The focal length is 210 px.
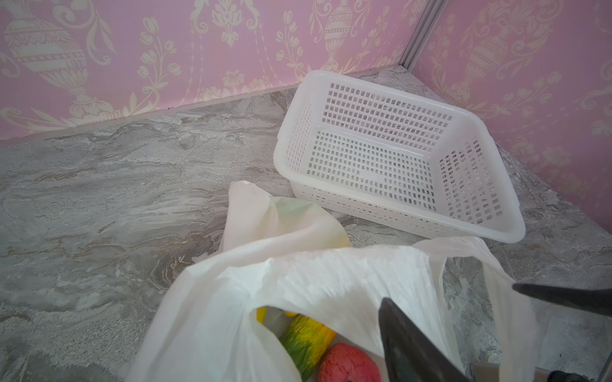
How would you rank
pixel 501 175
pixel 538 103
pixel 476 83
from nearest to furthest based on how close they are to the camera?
pixel 501 175 < pixel 538 103 < pixel 476 83

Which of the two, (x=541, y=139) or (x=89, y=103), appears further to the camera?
(x=541, y=139)

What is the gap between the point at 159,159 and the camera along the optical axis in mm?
388

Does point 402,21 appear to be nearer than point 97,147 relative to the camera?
No

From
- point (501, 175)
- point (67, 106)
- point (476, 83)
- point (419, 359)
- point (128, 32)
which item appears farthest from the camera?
point (476, 83)

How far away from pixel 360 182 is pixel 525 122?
1.618ft

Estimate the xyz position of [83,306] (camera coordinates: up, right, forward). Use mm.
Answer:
(-135, -267, 260)

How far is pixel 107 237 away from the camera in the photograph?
0.306 metres

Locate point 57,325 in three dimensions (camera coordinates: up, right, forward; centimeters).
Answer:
(-14.9, -28.4, 24.8)

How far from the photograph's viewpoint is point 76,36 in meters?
0.335

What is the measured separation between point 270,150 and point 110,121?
0.311 meters

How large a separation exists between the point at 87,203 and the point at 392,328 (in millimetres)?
441

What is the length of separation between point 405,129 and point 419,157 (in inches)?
2.85

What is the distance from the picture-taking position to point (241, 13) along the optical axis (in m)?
0.419

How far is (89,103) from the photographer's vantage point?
0.406 meters

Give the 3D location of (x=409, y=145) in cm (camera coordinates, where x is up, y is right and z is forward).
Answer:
(8.8, 23.7, 48.1)

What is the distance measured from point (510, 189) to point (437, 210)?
11.6 cm

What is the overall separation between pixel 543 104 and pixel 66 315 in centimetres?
95.1

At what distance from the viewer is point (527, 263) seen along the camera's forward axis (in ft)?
1.242

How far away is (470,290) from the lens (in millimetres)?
338

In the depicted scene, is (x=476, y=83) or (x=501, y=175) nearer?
(x=501, y=175)

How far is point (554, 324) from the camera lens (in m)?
0.328

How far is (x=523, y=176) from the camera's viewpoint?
501mm
